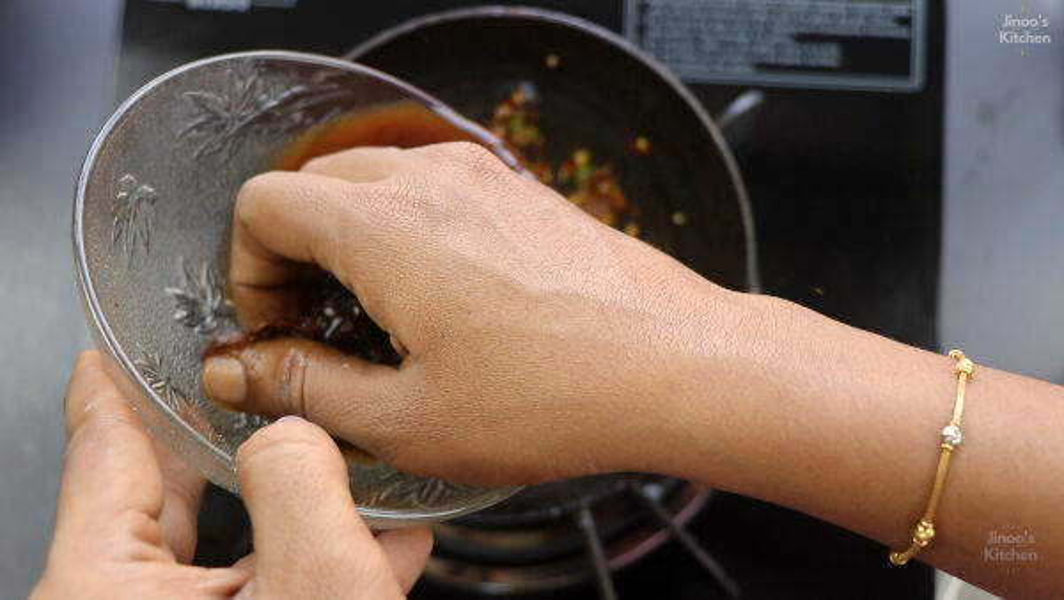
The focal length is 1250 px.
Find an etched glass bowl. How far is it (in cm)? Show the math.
Pixel: (187, 247)
Opposite edges: (183, 66), (236, 489)
Apparent span = sqrt((236 - 183)**2 + (489 - 66)**2) = 426 px
True span ~ 11.3 cm
Depth = focal length * true span / apparent span = 1250 * 11.3 / 426 = 33.2 cm
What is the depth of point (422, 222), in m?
0.310
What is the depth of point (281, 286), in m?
0.347
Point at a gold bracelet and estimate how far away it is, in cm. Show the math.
Pixel: (942, 464)
Opposite edges: (907, 561), (969, 359)
Apparent span = sqrt((969 - 907)**2 + (561 - 359)**2) = 211 px
True span ~ 5.4 cm
Depth = focal length * true span / apparent span = 1250 * 5.4 / 211 = 32.0 cm
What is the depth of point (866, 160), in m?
0.425
